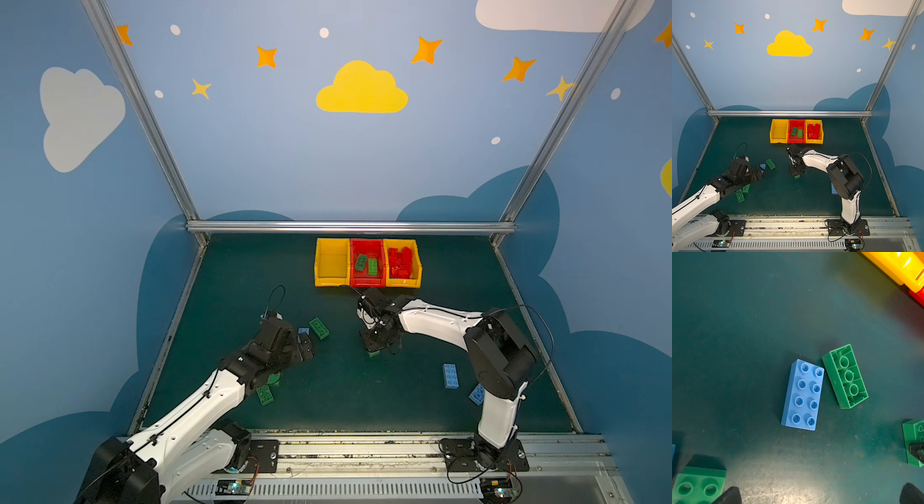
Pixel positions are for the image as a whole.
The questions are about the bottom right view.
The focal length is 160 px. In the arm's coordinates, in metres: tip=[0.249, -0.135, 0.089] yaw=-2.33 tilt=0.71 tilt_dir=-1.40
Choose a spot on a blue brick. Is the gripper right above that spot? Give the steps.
Blue brick: at (802, 395)
Spot straight below the gripper: (780, 458)
Error right in the picture ≈ 0.016 m
Error up in the picture ≈ 0.061 m
Picture right, in the arm's axes = (cos(yaw), sin(yaw)) = (cos(-2.33), sin(-2.33)) = (-0.688, -0.725)
Picture up, in the arm's axes = (-sin(yaw), cos(yaw)) = (0.725, -0.688)
Move = error right × picture right + error up × picture up = 0.016 × (-0.688, -0.725) + 0.061 × (0.725, -0.688) = (0.033, -0.054) m
New position = tip + move = (0.249, -0.135) + (0.033, -0.054) = (0.282, -0.189) m
Length of the move = √(0.033² + (-0.054)²) = 0.063 m
Lined up (within 0.02 m)? 0.063 ≥ 0.02, so no
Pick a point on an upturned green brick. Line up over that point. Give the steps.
Upturned green brick: at (845, 376)
Spot straight below the gripper: (780, 458)
Error right in the picture ≈ 0.074 m
Error up in the picture ≈ 0.086 m
Picture right, in the arm's axes = (cos(yaw), sin(yaw)) = (cos(-2.33), sin(-2.33)) = (-0.688, -0.725)
Picture up, in the arm's axes = (-sin(yaw), cos(yaw)) = (0.725, -0.688)
Move = error right × picture right + error up × picture up = 0.074 × (-0.688, -0.725) + 0.086 × (0.725, -0.688) = (0.011, -0.113) m
New position = tip + move = (0.249, -0.135) + (0.011, -0.113) = (0.260, -0.248) m
Length of the move = √(0.011² + (-0.113)²) = 0.114 m
Already lined up (within 0.02 m)? 0.114 ≥ 0.02, so no
